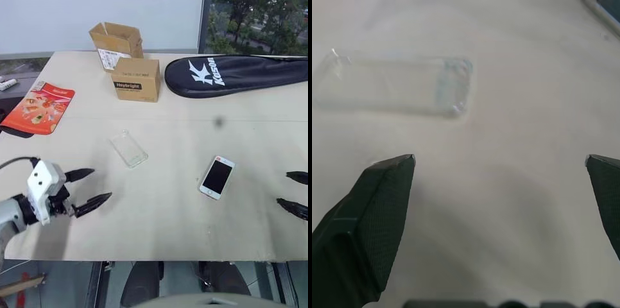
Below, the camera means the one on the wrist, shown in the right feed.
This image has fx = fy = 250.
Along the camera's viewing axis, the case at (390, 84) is 19.0 cm out.
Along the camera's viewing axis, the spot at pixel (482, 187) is 13.9 cm out.
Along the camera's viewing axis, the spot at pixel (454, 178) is 14.2 cm out.
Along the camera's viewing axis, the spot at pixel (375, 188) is 6.9 cm out.
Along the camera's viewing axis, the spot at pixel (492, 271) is 11.6 cm out.
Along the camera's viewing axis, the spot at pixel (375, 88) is 18.7 cm out.
